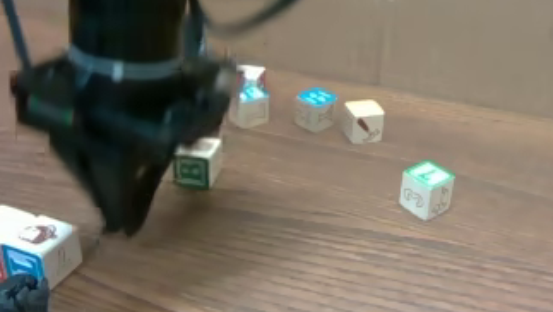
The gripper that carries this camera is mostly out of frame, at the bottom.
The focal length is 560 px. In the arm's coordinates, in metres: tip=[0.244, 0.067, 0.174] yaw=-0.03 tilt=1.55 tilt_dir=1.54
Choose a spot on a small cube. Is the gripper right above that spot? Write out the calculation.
Small cube: pixel (427, 180)
Where the gripper would land: below the picture
Offset right in the picture: about 0.076 m
Offset up in the picture: about 0.282 m
Picture right, in the arm's axes = (cos(yaw), sin(yaw)) = (cos(-0.03), sin(-0.03)) = (1.000, -0.030)
Picture up, in the arm's axes = (-sin(yaw), cos(yaw)) = (0.030, 1.000)
Move = offset right * picture right + offset up * picture up = 0.076 * (1.000, -0.030) + 0.282 * (0.030, 1.000) = (0.084, 0.280) m
New position = tip + move = (0.244, 0.067) + (0.084, 0.280) = (0.328, 0.347) m
Length of the move = sqrt(0.084^2 + 0.280^2) = 0.292 m
Lined up (within 0.02 m)? 0.292 >= 0.02, so no
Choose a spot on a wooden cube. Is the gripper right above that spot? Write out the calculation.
Wooden cube: pixel (314, 110)
Where the gripper would land: below the picture
Offset right in the picture: about -0.015 m
Offset up in the picture: about 0.407 m
Picture right, in the arm's axes = (cos(yaw), sin(yaw)) = (cos(-0.03), sin(-0.03)) = (1.000, -0.030)
Picture up, in the arm's axes = (-sin(yaw), cos(yaw)) = (0.030, 1.000)
Move = offset right * picture right + offset up * picture up = -0.015 * (1.000, -0.030) + 0.407 * (0.030, 1.000) = (-0.003, 0.407) m
New position = tip + move = (0.244, 0.067) + (-0.003, 0.407) = (0.241, 0.474) m
Length of the move = sqrt((-0.003)^2 + 0.407^2) = 0.407 m
Lined up (within 0.02 m)? 0.407 >= 0.02, so no
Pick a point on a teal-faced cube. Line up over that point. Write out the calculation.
Teal-faced cube: pixel (202, 175)
Where the gripper would land: below the picture
Offset right in the picture: about -0.097 m
Offset up in the picture: about 0.299 m
Picture right, in the arm's axes = (cos(yaw), sin(yaw)) = (cos(-0.03), sin(-0.03)) = (1.000, -0.030)
Picture up, in the arm's axes = (-sin(yaw), cos(yaw)) = (0.030, 1.000)
Move = offset right * picture right + offset up * picture up = -0.097 * (1.000, -0.030) + 0.299 * (0.030, 1.000) = (-0.088, 0.302) m
New position = tip + move = (0.244, 0.067) + (-0.088, 0.302) = (0.156, 0.369) m
Length of the move = sqrt((-0.088)^2 + 0.302^2) = 0.315 m
Already lined up (within 0.02 m)? 0.315 >= 0.02, so no
